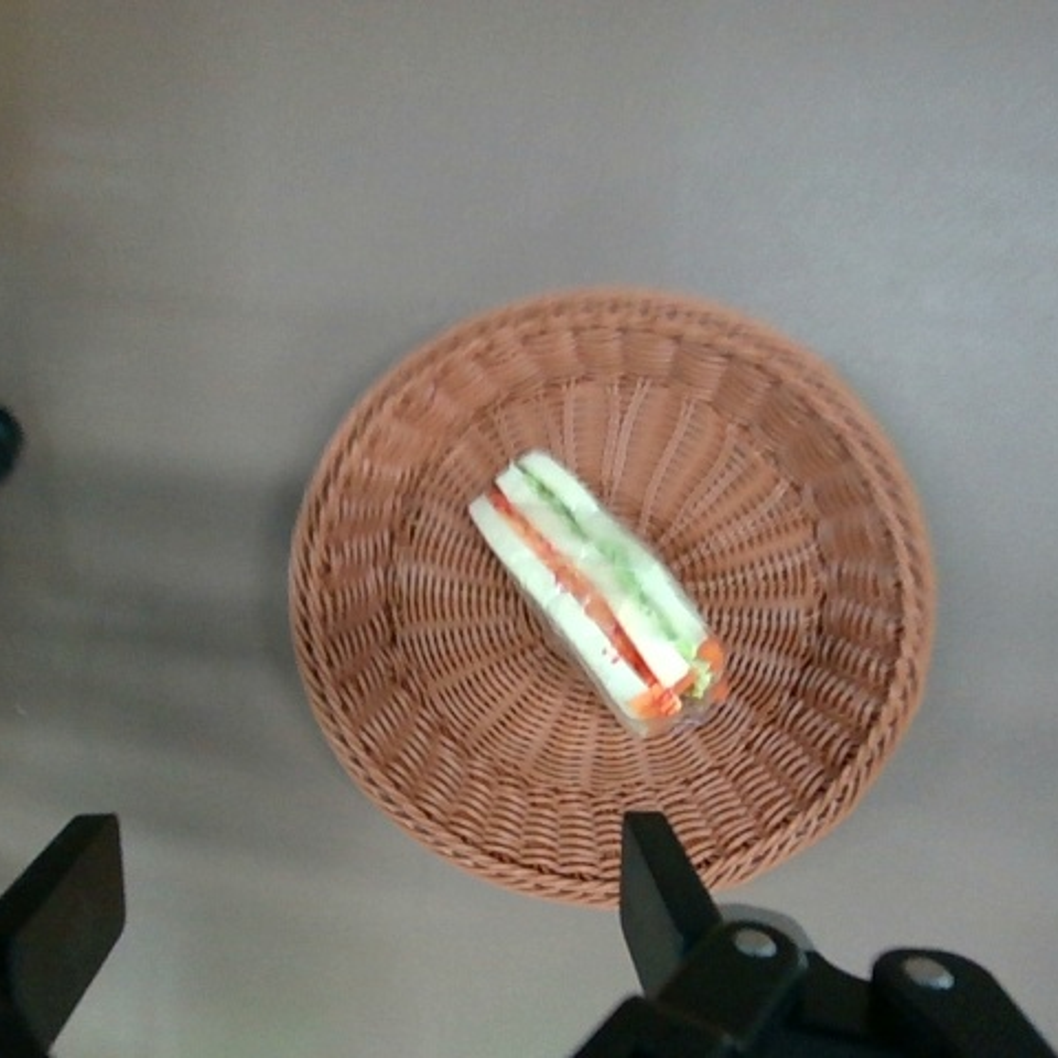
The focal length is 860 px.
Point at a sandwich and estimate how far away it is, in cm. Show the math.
Location: (627, 618)
Opposite edges: (554, 629), (654, 553)
Size in the image = √((654 − 554)² + (629 − 553)²) = 126 px
Real size ≈ 5.1 cm
Distance = focal length × real size / size in the image = 860 × 5.1 / 126 = 34.8 cm
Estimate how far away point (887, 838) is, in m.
0.450
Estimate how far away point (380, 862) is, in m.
0.497
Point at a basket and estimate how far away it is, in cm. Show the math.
Location: (708, 430)
Opposite edges: (297, 644), (926, 545)
Size in the image = √((926 − 297)² + (644 − 545)²) = 637 px
Real size ≈ 28.9 cm
Distance = focal length × real size / size in the image = 860 × 28.9 / 637 = 39.0 cm
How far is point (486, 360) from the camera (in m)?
0.388
